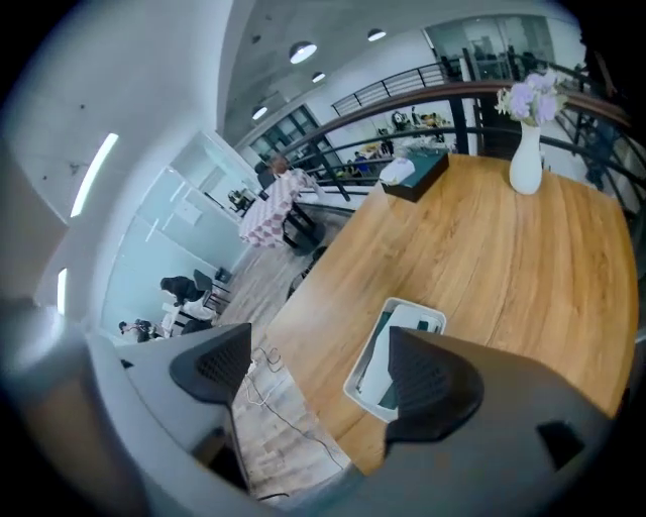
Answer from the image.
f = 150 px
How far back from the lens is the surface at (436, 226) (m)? Approximately 0.37 m.
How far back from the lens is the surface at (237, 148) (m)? Approximately 4.25 m.
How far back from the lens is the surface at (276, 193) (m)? Approximately 1.53 m.
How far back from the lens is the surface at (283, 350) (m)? Approximately 0.45 m.
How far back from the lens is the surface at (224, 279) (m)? Approximately 3.05 m.
